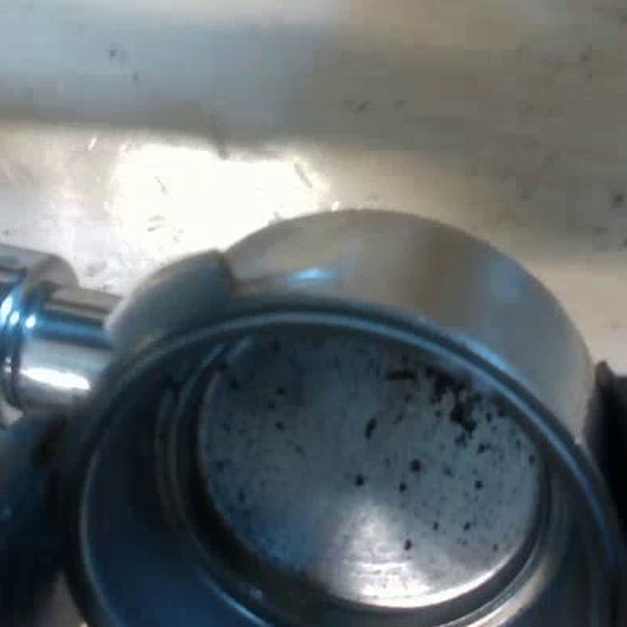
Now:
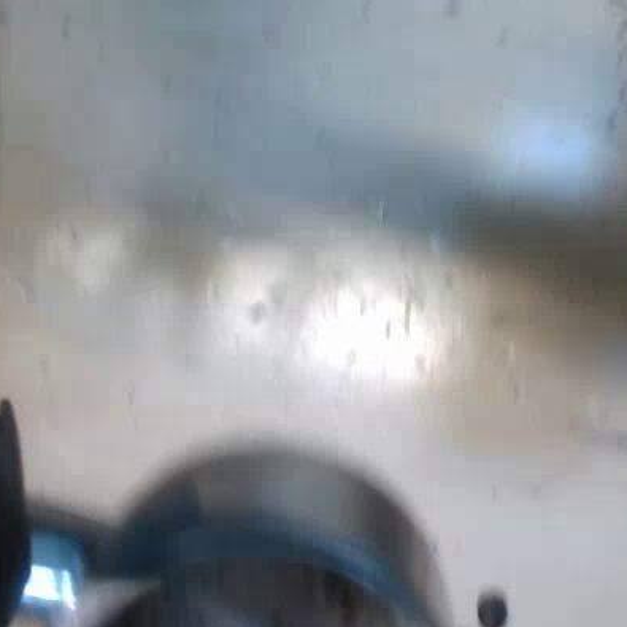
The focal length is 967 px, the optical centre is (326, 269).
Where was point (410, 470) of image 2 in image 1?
hidden
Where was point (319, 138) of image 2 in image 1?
[115, 34]
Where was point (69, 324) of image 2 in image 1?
out of view
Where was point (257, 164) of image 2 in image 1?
[34, 83]
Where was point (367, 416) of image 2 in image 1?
hidden
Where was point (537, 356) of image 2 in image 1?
hidden
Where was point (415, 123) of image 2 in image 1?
out of view
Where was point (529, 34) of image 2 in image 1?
out of view
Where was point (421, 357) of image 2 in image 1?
hidden
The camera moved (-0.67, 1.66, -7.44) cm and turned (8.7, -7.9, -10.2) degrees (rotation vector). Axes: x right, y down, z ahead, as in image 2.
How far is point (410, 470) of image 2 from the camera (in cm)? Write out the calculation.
Match in image 1: hidden, so can't triangulate
Depth by eye ≈ 28.5 cm
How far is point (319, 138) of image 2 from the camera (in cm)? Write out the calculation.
Match in image 1: (115, 34)
Lens distortion: small
Corrected for the turn = (115, 34) rotated by (-8.7, 7.9, 10.2) degrees = (285, 167)
Disparity in x = 285 - 319 = -34 px
Pixels from centre = 285 - 326 = -41 px
Depth = (focal length * move right - pixels from centre * move ahead) / disparity = (967 * (-0.67) - (-41) * (-7.44)) / (-34) = (-647.89 - 305.04) / (-34) = -952.93 / (-34) = 28.0 cm
